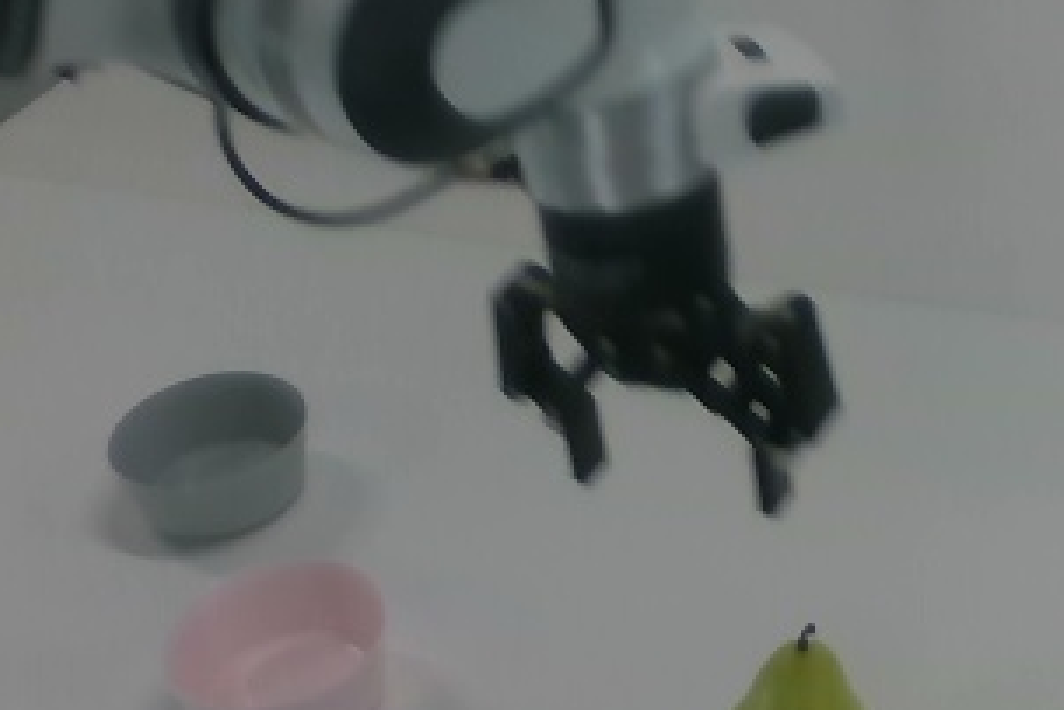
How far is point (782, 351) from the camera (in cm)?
84.8
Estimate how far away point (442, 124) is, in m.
0.714
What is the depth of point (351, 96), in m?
0.703
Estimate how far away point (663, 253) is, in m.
0.830
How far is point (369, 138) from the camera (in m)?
0.715
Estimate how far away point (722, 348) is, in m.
0.865
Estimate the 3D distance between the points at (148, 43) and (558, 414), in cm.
25.6
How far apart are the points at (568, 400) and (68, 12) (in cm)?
28.6
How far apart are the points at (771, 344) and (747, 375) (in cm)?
4.2
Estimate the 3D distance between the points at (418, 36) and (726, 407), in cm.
24.5
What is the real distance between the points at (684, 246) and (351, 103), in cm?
17.7
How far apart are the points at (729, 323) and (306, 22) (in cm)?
23.8
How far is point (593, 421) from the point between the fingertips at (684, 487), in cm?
5.1
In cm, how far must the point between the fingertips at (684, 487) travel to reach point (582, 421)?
5.4
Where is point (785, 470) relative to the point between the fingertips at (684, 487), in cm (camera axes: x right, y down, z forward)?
4.1, -1.0, -4.5
